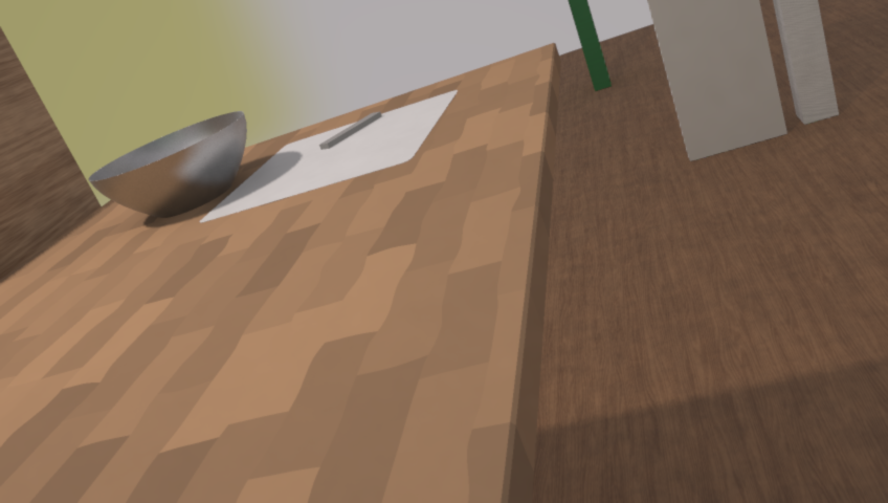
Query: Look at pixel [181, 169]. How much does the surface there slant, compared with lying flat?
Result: 66°
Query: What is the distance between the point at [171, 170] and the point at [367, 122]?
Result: 26.0 cm
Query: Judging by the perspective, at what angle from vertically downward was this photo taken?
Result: 69°
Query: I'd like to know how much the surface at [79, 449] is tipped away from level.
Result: 0°
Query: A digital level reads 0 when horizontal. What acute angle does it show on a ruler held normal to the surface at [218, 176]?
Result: 41°
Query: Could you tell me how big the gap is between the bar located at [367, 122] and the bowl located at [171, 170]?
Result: 8.8 cm
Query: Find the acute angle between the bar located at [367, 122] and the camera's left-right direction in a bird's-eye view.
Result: 50°
